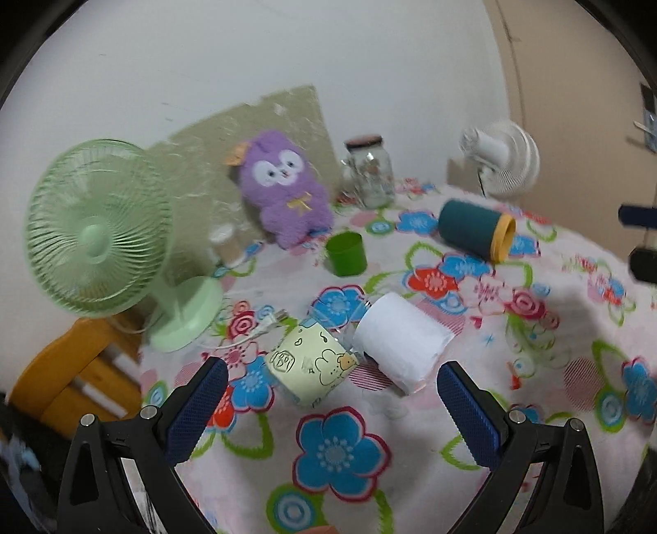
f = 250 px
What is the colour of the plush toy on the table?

Purple

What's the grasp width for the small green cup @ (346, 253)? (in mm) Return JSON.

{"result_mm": 48}

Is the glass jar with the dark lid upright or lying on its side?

Upright

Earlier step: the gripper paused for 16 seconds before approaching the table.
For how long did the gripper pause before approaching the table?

16 seconds

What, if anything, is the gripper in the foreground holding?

The gripper is not holding anything.

